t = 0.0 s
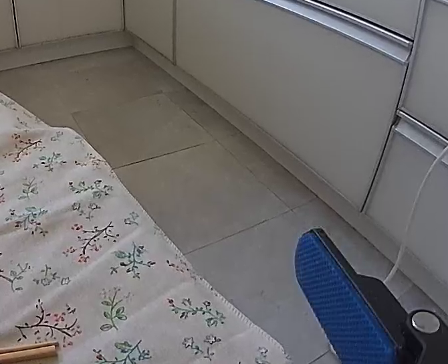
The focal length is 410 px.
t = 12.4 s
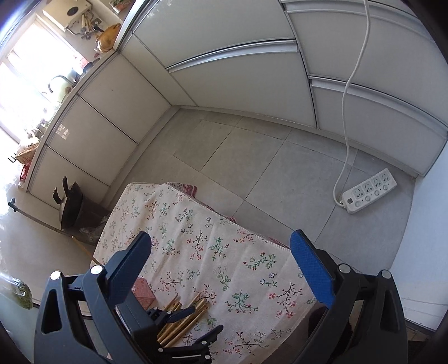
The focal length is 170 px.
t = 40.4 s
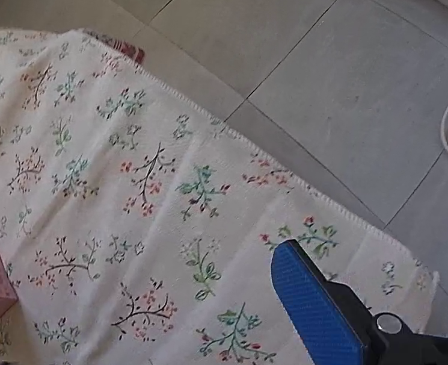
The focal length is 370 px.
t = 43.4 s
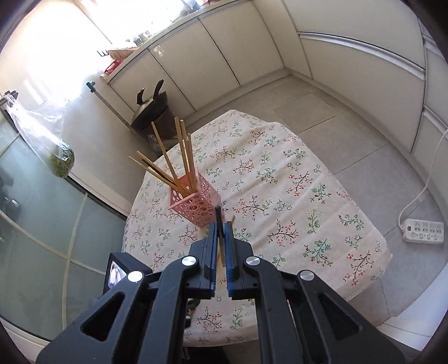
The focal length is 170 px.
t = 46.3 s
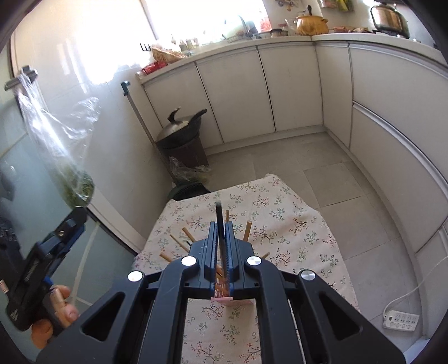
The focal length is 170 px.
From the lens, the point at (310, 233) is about 42 cm away.
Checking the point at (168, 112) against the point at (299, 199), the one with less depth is the point at (299, 199).
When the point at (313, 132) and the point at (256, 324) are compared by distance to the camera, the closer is the point at (256, 324).
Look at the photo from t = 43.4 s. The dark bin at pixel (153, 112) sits 94 cm from the camera.
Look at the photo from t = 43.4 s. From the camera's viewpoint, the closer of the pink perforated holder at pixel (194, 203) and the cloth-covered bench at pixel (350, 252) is the cloth-covered bench.
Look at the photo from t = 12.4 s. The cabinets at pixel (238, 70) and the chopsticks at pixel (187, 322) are 72 cm apart.
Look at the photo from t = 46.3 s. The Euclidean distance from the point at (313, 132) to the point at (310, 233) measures 107 cm.
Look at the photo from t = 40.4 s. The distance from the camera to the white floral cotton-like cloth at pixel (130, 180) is 31 cm.
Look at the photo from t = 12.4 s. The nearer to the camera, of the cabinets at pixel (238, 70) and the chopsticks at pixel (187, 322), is the chopsticks.
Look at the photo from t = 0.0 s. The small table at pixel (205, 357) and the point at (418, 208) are 47 cm apart.
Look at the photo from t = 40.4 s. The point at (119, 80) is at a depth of 34 cm.
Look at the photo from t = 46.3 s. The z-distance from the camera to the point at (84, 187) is 29 cm.
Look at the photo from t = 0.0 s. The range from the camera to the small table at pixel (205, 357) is 32 cm.
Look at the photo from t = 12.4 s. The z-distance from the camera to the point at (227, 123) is 91 cm.
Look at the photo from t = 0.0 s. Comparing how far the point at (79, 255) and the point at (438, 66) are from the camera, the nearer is the point at (79, 255).
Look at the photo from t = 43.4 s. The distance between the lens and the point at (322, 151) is 63 cm.
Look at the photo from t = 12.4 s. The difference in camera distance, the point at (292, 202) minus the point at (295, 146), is -9 cm.
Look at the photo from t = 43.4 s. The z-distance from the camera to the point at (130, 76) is 95 cm.
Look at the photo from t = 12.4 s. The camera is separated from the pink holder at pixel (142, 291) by 31 cm.
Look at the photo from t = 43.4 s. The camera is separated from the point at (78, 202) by 44 cm.
